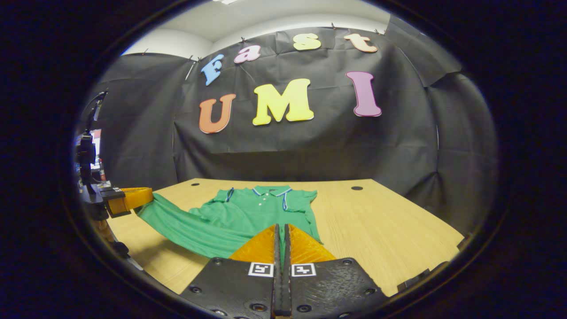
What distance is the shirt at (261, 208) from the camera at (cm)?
Around 42.6 cm
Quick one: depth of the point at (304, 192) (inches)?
Around 21.8 in
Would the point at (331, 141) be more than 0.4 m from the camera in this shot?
Yes
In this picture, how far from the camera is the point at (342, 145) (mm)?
Around 670 mm
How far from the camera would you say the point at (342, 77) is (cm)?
Around 60.0 cm
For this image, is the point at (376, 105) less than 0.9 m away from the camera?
Yes
